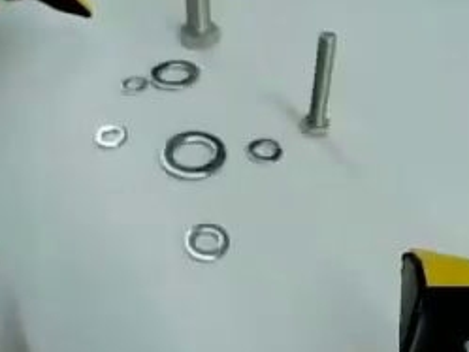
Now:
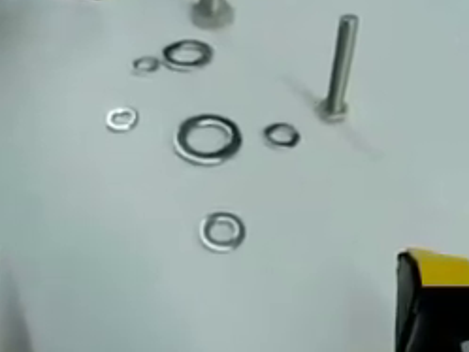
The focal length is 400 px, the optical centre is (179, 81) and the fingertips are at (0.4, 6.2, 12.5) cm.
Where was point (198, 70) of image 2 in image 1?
[185, 89]
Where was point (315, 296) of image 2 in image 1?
[299, 302]
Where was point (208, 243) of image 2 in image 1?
[193, 253]
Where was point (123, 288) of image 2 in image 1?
[115, 296]
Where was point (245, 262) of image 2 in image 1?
[231, 273]
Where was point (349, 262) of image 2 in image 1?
[336, 272]
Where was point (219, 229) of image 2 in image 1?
[204, 239]
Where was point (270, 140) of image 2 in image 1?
[254, 154]
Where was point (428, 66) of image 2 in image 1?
[409, 81]
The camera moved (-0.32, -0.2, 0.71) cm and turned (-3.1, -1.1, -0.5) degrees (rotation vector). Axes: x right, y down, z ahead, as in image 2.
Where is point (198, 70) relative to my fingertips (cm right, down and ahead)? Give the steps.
In image 1: (185, 89)
Lens distortion: small
Corrected for the turn = (185, 89) rotated by (3.1, 1.1, 0.5) degrees = (193, 67)
Parallax in x = 193 − 198 = -5 px, too small to triangulate
Depth by eye ≈ 26.0 cm
Right of the camera = (x − centre x) × depth / focal length = (198 − 179) × 26.0 / 400 = 1.2 cm
Down from the camera = (y − centre y) × depth / focal length = (70 − 81) × 26.0 / 400 = -0.7 cm
From the fingertips = (right, down, depth) − fingertips = (1.2, -0.7, 26.0) − (0.4, 6.2, 12.5) = (0.8, -6.9, 13.5) cm
Would closing now pinch that exact spot? no
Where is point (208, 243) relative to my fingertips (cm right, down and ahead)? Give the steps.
In image 1: (193, 253)
Lens distortion: too large to triangulate
Depth by eye ≈ 15.6 cm
Right of the camera ≈ 1.2 cm
Down from the camera ≈ 6.7 cm
From the fingertips = (right, down, depth) − fingertips = (1.2, 6.7, 15.6) − (0.4, 6.2, 12.5) = (0.8, 0.5, 3.1) cm
Would closing now pinch that exact spot? no
